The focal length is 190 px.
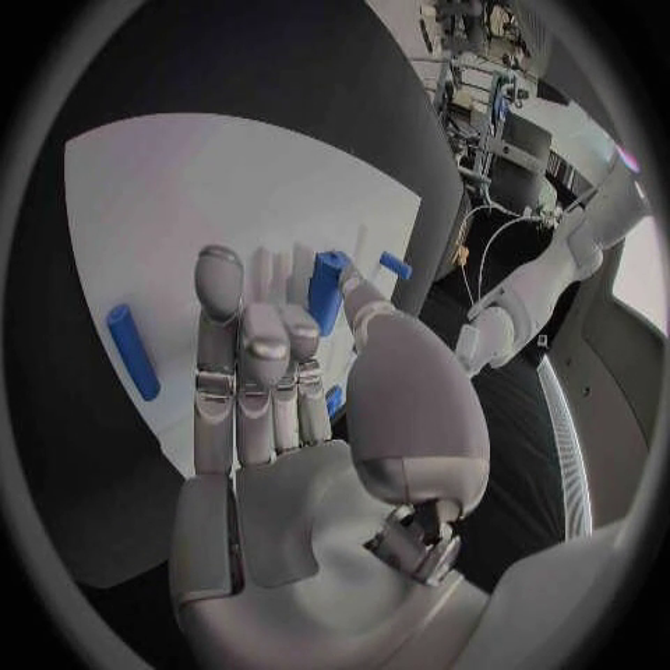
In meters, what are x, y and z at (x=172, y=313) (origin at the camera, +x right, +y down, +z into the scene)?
(-0.098, -0.010, 0.092)

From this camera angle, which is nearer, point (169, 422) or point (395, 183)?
point (169, 422)

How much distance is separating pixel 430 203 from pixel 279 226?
1.097 ft

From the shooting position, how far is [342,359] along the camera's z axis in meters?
0.306

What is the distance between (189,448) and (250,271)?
15.3 centimetres

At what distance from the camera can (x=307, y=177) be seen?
0.390 ft

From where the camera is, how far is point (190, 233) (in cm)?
8.2

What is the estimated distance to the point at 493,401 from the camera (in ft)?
3.875

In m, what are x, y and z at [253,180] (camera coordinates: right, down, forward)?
(-0.047, -0.075, 0.095)

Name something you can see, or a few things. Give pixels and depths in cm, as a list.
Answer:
- blue cylinder (327, 292): 14.9 cm

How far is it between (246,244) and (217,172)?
43 mm

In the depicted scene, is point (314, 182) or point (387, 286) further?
point (387, 286)

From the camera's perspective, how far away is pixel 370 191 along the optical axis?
0.171 meters

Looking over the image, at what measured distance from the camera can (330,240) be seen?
0.165 m

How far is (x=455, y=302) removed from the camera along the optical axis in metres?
2.282

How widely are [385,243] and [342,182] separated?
11.6 cm

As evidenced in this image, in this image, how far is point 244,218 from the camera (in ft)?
0.336

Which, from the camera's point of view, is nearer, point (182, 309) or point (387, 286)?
point (182, 309)
